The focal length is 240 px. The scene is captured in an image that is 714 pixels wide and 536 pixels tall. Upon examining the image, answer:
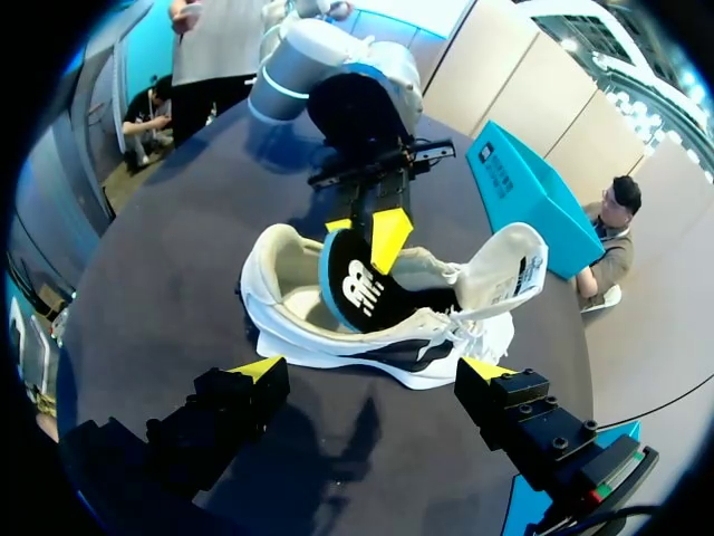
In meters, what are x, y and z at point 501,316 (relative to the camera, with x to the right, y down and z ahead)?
(0.146, 0.047, 0.236)

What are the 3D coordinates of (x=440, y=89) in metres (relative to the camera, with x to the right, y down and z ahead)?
(0.531, -1.453, 1.372)

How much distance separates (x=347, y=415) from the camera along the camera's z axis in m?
0.191

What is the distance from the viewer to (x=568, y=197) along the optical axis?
1.591ft

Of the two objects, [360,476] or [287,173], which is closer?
[360,476]

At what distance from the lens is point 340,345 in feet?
0.483

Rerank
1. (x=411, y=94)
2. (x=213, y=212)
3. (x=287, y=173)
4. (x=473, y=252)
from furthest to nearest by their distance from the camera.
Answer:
1. (x=473, y=252)
2. (x=287, y=173)
3. (x=213, y=212)
4. (x=411, y=94)

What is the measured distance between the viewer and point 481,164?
19.78 inches

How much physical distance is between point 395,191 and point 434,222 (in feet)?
0.704

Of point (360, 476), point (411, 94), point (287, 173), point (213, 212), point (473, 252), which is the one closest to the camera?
point (360, 476)

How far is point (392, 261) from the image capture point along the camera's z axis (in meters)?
0.160

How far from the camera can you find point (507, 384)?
0.218ft

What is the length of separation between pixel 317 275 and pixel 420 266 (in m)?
0.084

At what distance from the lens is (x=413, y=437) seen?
0.642ft

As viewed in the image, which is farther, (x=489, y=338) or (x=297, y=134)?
(x=297, y=134)

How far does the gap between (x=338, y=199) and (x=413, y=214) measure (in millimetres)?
188

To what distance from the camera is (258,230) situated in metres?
0.257

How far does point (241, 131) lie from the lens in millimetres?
349

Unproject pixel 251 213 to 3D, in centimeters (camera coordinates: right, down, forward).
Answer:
(-15.5, -7.8, 26.6)

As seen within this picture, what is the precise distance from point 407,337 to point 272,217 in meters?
0.226

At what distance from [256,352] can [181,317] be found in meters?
0.091

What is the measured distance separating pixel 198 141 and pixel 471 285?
505 millimetres

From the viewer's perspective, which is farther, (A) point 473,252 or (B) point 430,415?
(A) point 473,252
